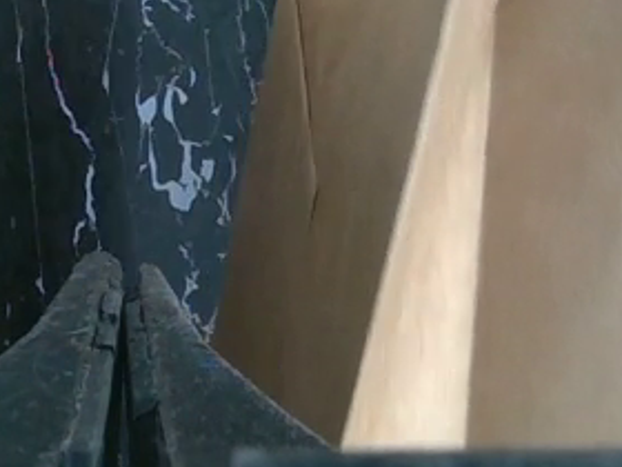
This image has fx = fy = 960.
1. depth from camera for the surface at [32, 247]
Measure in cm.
Its depth is about 25.4 centimetres.
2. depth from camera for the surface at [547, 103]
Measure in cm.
Its depth is about 20.9 centimetres.
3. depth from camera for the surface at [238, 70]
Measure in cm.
Its depth is about 32.8 centimetres.
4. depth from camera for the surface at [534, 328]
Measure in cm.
Its depth is about 20.1 centimetres.
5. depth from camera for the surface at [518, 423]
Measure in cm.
Its depth is about 19.8 centimetres.
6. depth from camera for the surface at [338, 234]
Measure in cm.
Its depth is about 18.5 centimetres.
